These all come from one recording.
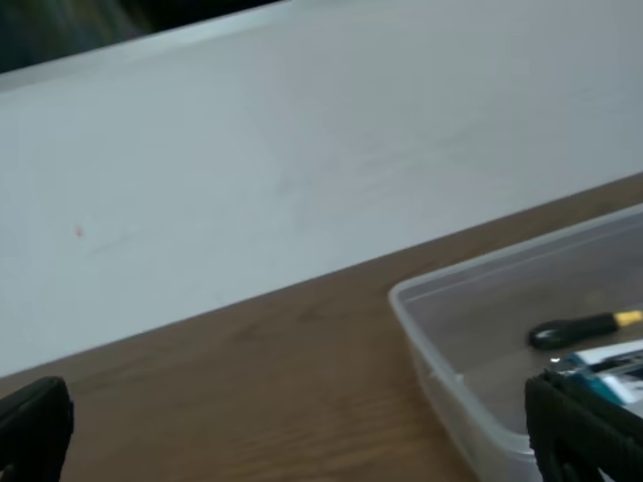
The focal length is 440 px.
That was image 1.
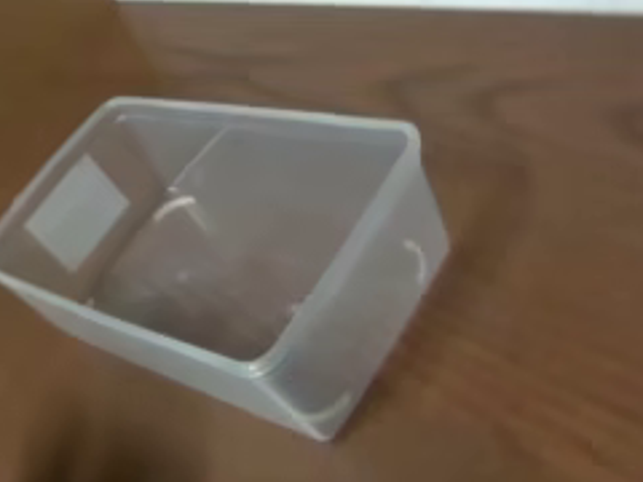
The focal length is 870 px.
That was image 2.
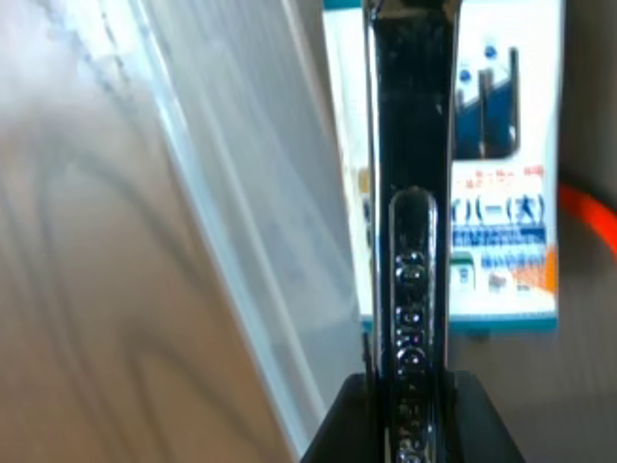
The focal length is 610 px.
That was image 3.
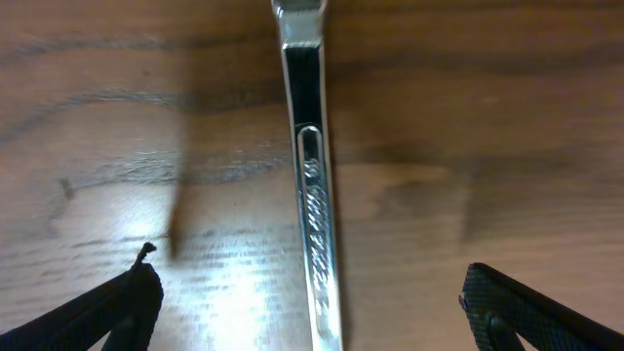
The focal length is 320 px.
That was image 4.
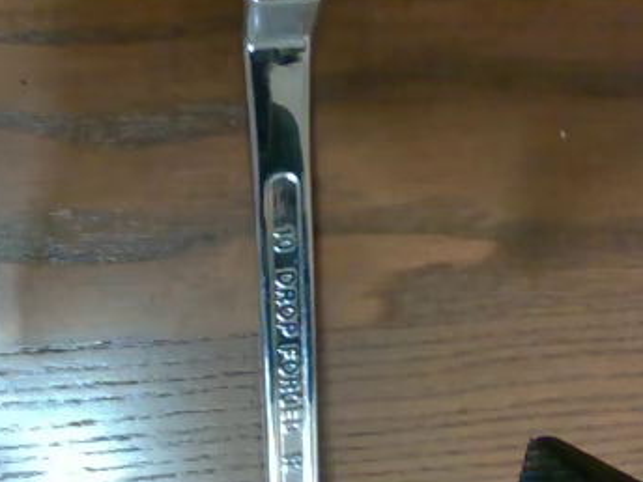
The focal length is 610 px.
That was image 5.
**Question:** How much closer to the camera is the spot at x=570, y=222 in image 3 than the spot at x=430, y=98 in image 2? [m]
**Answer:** 0.453 m

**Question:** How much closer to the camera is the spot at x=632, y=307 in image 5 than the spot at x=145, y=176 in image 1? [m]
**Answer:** 0.428 m

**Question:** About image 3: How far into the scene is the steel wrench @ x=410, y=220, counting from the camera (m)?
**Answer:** 0.077 m

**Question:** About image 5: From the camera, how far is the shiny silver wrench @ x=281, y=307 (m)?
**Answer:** 0.112 m

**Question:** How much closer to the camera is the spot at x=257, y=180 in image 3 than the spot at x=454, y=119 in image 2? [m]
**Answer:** 0.396 m

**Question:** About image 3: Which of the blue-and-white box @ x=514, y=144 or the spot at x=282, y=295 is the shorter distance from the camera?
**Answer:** The blue-and-white box @ x=514, y=144

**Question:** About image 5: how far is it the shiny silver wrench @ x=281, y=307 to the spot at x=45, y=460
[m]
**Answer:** 0.060 m

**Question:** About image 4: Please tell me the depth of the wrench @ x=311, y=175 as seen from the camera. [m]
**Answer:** 0.091 m

